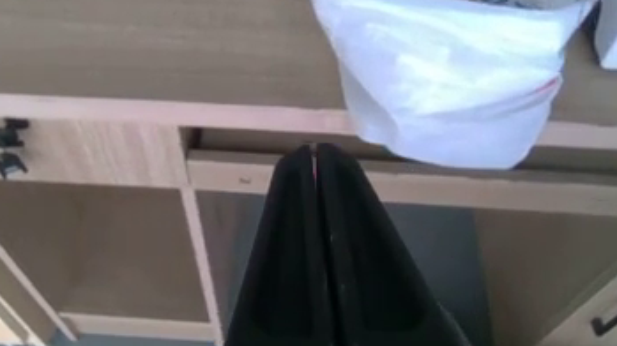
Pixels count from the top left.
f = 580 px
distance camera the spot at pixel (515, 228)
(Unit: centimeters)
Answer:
103 cm
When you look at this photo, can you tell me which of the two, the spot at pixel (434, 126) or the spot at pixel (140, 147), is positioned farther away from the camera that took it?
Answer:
the spot at pixel (140, 147)
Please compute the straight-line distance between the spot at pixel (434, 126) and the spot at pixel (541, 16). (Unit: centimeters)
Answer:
9 cm
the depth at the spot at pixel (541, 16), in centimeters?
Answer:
37 cm
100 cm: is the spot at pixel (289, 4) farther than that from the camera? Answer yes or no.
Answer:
no
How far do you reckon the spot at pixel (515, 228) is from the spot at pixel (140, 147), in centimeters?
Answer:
72 cm
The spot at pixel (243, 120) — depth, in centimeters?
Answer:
47 cm
